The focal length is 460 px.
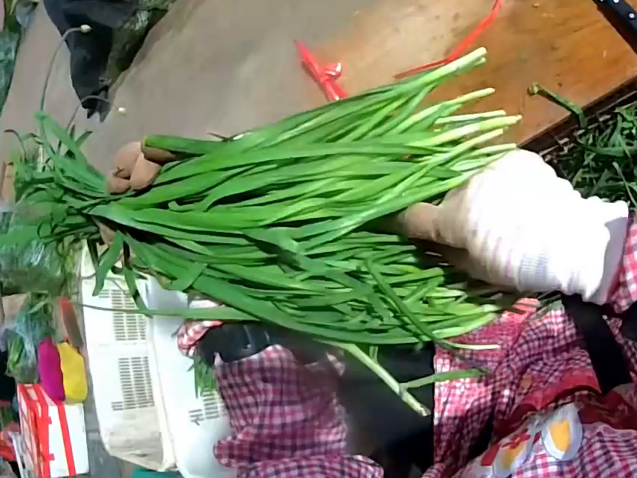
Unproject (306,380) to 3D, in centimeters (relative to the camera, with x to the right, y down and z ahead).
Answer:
(-1.0, 11.3, 35.3)

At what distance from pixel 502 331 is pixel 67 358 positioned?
2225 mm

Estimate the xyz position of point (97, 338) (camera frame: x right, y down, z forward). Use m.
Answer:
(-0.666, 0.307, 1.240)

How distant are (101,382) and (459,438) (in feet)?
3.79

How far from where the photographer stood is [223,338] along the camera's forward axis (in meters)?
0.34

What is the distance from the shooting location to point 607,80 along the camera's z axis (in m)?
0.47

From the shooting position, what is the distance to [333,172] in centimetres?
30.3

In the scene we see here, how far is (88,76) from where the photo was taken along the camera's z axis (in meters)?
2.00

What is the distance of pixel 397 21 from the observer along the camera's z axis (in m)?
0.68

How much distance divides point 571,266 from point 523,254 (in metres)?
0.03

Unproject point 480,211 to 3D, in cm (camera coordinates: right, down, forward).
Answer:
(9.4, -1.5, 25.4)

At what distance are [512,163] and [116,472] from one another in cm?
240.2

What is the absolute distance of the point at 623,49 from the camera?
0.45 meters

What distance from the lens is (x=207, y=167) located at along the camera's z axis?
0.30 meters

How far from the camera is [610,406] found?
0.957 ft

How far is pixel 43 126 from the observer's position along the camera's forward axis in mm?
354
